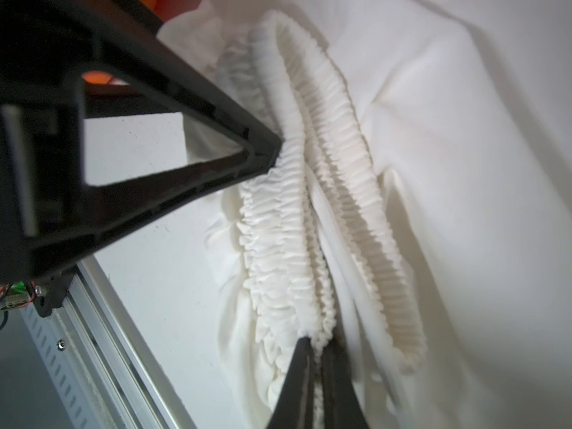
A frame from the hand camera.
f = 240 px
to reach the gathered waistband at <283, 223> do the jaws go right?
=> no
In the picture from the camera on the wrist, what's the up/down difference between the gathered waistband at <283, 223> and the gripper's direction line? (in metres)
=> up by 0.04
